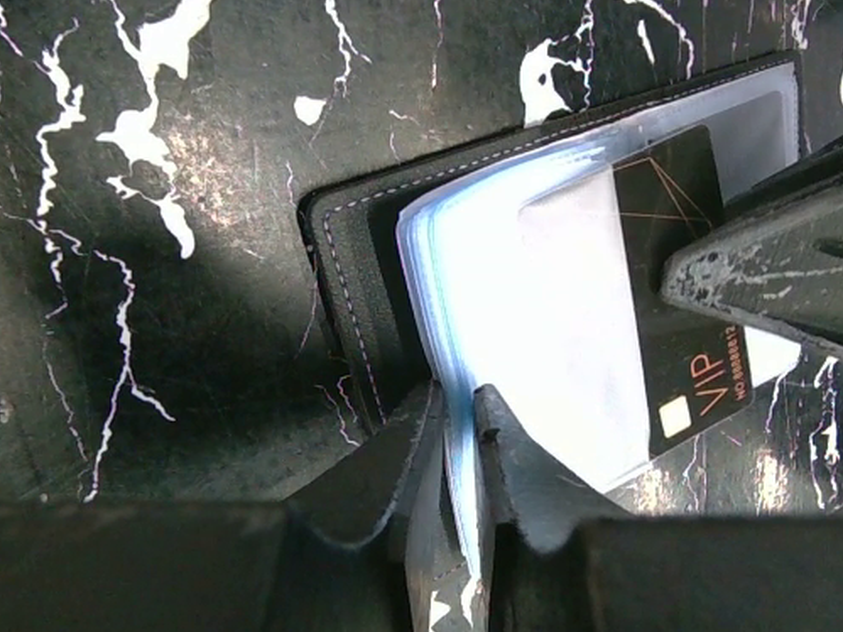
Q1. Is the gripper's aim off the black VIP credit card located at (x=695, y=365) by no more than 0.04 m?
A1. No

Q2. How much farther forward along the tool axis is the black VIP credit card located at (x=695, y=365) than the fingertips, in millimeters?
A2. Estimated 24 mm.

